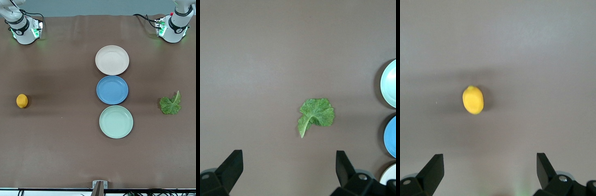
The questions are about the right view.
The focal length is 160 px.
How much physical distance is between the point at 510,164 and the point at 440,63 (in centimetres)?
43.9

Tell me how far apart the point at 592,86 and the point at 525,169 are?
38.3 centimetres

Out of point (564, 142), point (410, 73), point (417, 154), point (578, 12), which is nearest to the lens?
point (578, 12)

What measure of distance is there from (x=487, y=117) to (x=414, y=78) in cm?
27.1

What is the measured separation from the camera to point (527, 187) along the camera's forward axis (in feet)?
2.048

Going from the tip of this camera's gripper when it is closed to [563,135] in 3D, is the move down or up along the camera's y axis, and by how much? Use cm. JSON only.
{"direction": "down", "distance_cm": 7.3}

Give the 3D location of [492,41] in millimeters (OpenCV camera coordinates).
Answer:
(-18, -169, 476)

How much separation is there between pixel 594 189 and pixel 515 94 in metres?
0.433

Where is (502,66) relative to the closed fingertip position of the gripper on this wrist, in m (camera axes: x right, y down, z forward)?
(0.023, -0.158, 0.332)

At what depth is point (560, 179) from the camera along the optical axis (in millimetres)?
102

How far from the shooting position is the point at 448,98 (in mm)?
534

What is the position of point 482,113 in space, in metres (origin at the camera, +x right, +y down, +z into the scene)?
(-0.052, 0.053, 0.544)

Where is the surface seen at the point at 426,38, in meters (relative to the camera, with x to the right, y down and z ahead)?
(-0.218, -0.182, 0.482)

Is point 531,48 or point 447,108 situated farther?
point 447,108

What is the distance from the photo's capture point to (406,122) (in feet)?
1.859

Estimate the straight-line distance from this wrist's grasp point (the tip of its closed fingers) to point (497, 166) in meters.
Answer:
0.483

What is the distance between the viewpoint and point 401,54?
499mm

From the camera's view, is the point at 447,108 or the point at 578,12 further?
the point at 447,108

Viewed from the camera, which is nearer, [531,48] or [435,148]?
[531,48]

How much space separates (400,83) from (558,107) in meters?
0.532

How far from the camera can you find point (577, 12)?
442mm

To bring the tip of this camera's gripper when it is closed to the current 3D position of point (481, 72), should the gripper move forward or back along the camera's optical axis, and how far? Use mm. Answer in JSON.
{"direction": "forward", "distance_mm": 340}

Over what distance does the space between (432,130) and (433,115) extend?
0.186 ft

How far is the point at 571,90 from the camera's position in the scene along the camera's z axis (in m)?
0.505

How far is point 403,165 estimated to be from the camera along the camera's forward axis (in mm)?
619

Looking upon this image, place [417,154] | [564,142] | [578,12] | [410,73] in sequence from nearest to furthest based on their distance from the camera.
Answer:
1. [578,12]
2. [410,73]
3. [564,142]
4. [417,154]

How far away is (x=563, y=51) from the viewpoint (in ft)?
1.554
